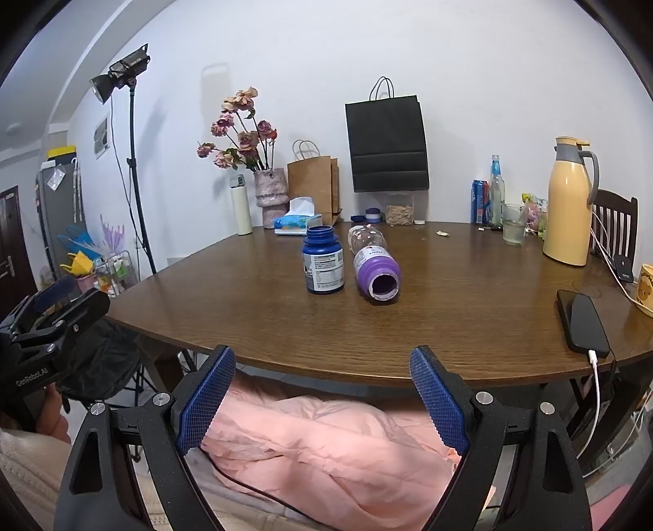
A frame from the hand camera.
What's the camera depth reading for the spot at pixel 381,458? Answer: Maybe 18.2 centimetres.
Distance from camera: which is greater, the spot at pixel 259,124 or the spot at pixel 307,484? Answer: The spot at pixel 259,124 lies farther out.
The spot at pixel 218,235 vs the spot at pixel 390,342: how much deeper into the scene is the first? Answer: Around 94.5 centimetres, I think.
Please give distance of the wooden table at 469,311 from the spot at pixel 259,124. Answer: approx 84.1 centimetres
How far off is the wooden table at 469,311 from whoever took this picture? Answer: Roughly 29.5 centimetres.
